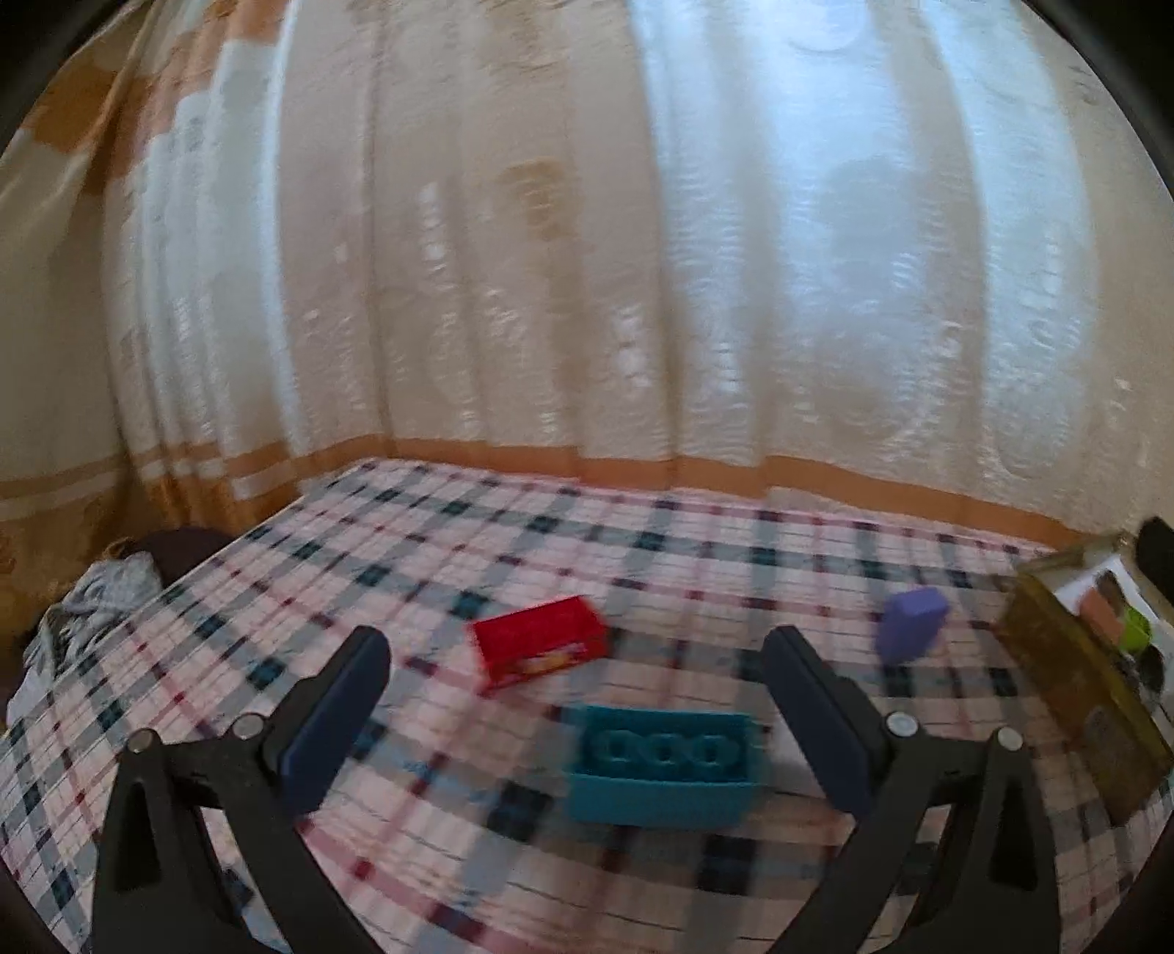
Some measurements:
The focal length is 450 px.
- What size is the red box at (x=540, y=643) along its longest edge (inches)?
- It comes to about 2.5in.
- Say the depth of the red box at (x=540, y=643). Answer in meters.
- Estimated at 0.207m.
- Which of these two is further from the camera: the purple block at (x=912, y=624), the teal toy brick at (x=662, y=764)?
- The purple block, by depth.
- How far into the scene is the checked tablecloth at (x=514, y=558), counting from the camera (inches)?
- It's roughly 12.2in from the lens.
